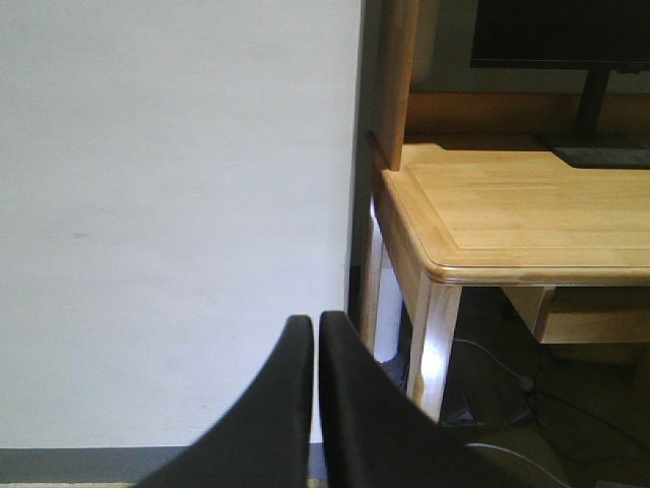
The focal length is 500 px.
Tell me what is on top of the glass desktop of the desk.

The desktop looks like wood rather than glass, and a black monitor stand rests on it.

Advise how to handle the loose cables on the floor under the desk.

Gather them gently, without yanking.

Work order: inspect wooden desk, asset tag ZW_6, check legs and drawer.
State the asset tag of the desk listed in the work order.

ZW_6

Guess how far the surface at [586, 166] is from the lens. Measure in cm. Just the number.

83.6

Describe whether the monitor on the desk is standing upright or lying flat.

The monitor is standing upright on its stand.

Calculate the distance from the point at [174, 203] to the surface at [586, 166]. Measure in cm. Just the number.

67.9

